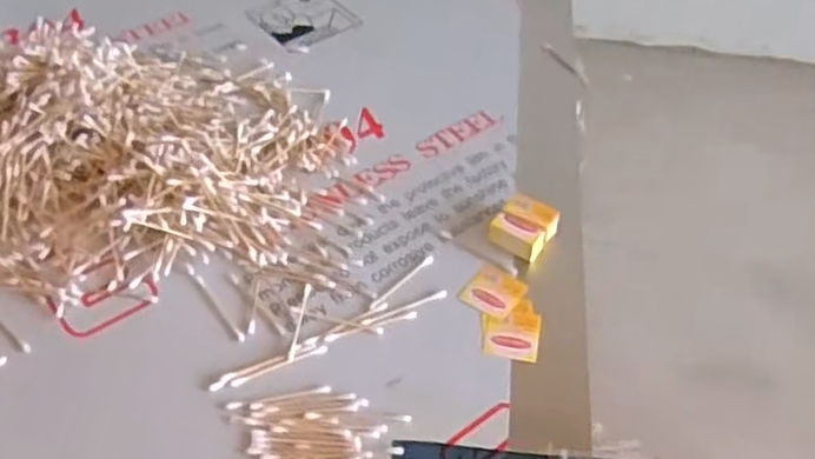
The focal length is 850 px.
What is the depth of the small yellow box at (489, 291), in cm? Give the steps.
Endpoints: (472, 277), (517, 304)
Real span ~ 4.0 cm
Span in pixels = sqrt((517 - 472)**2 + (304 - 277)**2) = 52 px
Depth = focal length * real span / span in pixels = 850 * 4.0 / 52 = 65.4 cm
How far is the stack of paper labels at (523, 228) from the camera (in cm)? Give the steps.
Endpoints: (498, 212), (549, 241)
Real span ~ 4.8 cm
Span in pixels = sqrt((549 - 498)**2 + (241 - 212)**2) = 59 px
Depth = focal length * real span / span in pixels = 850 * 4.8 / 59 = 69.2 cm
